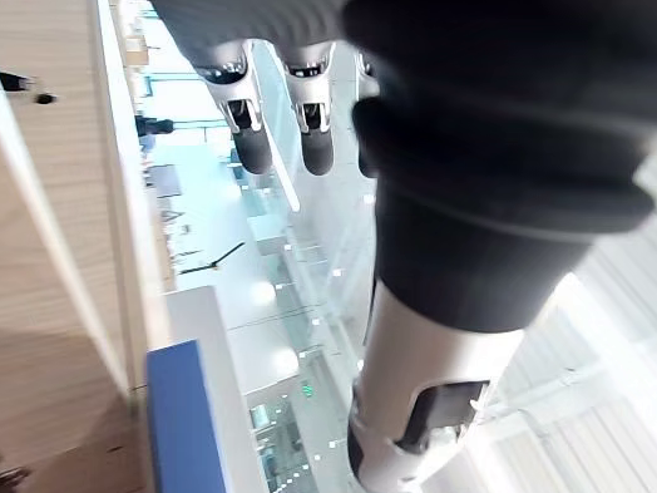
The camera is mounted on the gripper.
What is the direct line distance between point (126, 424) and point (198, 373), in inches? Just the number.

4.6

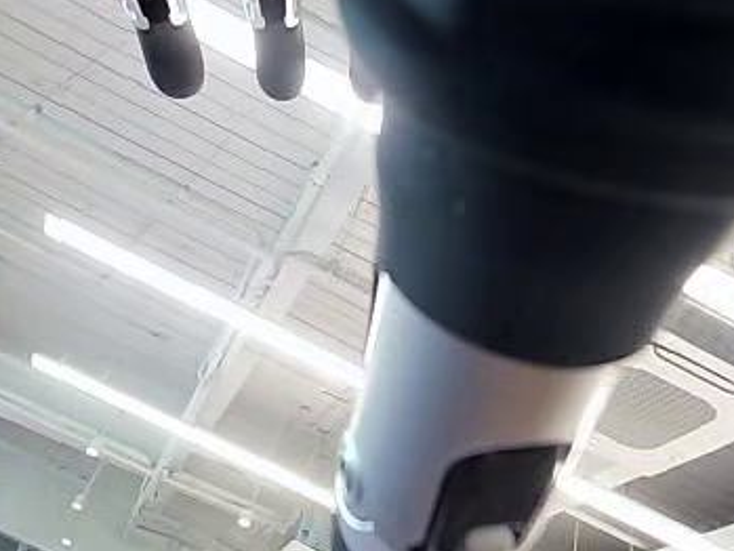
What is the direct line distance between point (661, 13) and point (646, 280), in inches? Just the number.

0.9

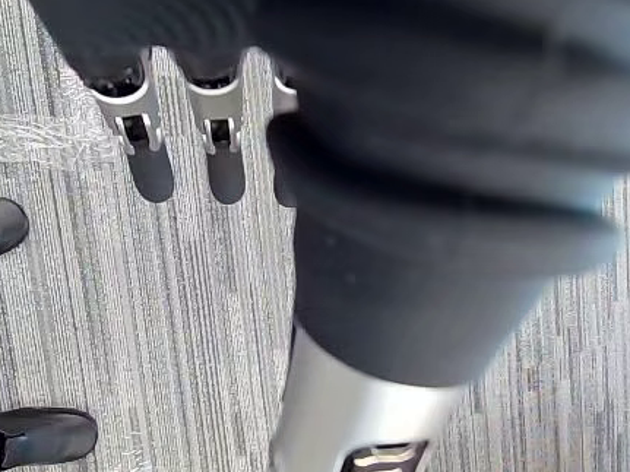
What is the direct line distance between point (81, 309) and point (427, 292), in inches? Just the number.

23.2

